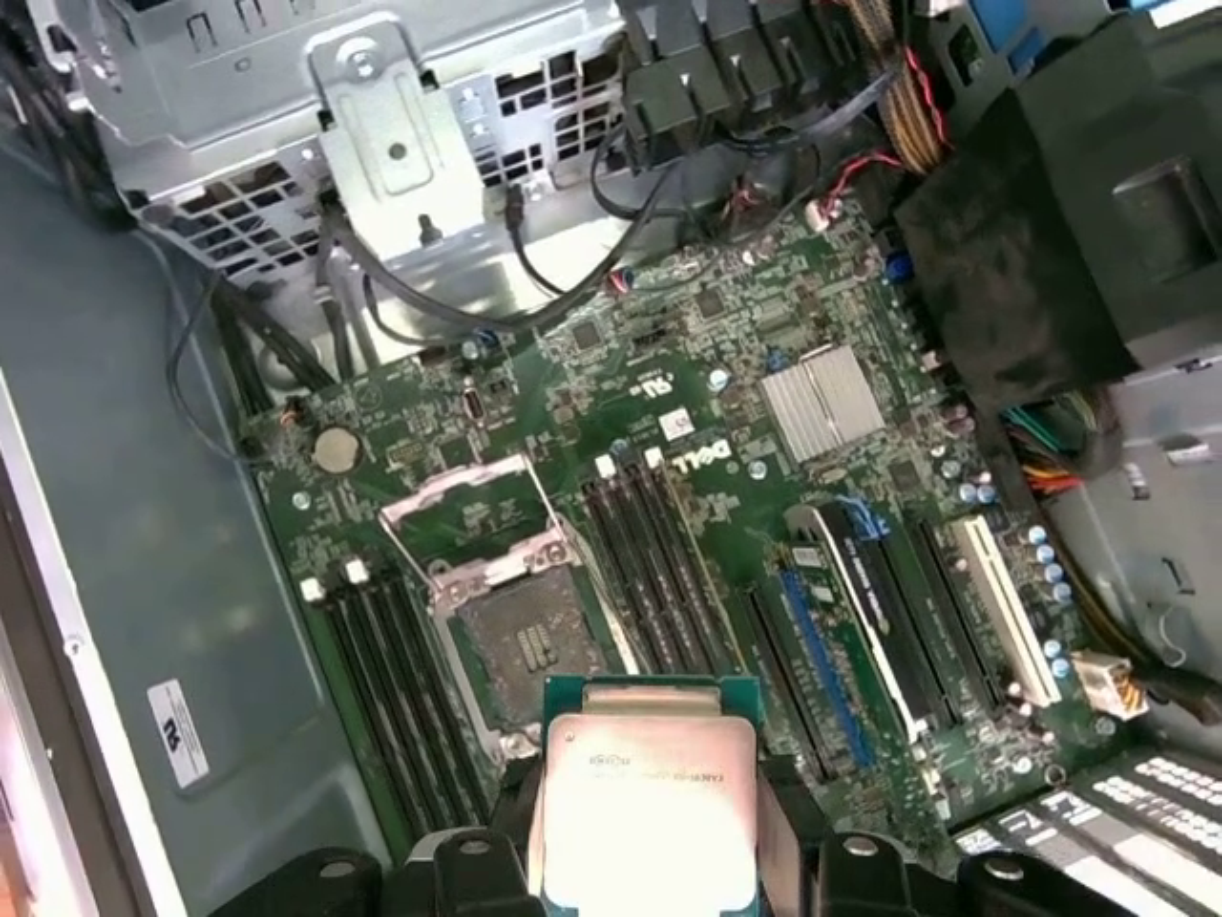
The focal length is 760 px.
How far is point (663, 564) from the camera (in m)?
0.33
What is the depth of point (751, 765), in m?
0.15
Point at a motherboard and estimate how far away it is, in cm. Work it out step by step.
Location: (715, 476)
Endpoints: (349, 737), (996, 492)
Apparent size = √((996 - 349)² + (737 - 492)²) = 692 px
Real size ≈ 30.4 cm
Depth = focal length × real size / apparent size = 760 × 30.4 / 692 = 33.4 cm
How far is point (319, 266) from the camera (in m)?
0.35
